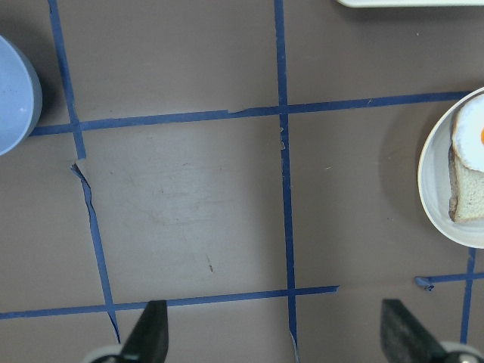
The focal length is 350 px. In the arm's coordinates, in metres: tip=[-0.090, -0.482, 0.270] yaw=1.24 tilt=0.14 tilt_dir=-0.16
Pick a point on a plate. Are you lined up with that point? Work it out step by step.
Plate: at (432, 174)
Spot straight below the gripper: (248, 177)
Error right in the image ≈ 0.220 m
Error up in the image ≈ 0.004 m
Image right, in the arm's axes = (cos(yaw), sin(yaw)) = (cos(1.24), sin(1.24)) = (0.325, 0.946)
Image up, in the arm's axes = (-sin(yaw), cos(yaw)) = (-0.946, 0.325)
Move = error right · image right + error up · image up = 0.220 · (0.325, 0.946) + 0.004 · (-0.946, 0.325) = (0.068, 0.209) m
Target = tip + move = (-0.090, -0.482) + (0.068, 0.209) = (-0.022, -0.273) m
Length of the move = √(0.068² + 0.209²) = 0.220 m
Lined up (within 0.02 m)? 0.220 ≥ 0.02, so no
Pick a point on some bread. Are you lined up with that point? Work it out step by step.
Bread: at (466, 203)
Spot straight below the gripper: (248, 177)
Error right in the image ≈ 0.261 m
Error up in the image ≈ -0.032 m
Image right, in the arm's axes = (cos(yaw), sin(yaw)) = (cos(1.24), sin(1.24)) = (0.325, 0.946)
Image up, in the arm's axes = (-sin(yaw), cos(yaw)) = (-0.946, 0.325)
Move = error right · image right + error up · image up = 0.261 · (0.325, 0.946) + (-0.032) · (-0.946, 0.325) = (0.115, 0.237) m
Target = tip + move = (-0.090, -0.482) + (0.115, 0.237) = (0.025, -0.245) m
Length of the move = √(0.115² + 0.237²) = 0.263 m
Lined up (within 0.02 m)? 0.263 ≥ 0.02, so no
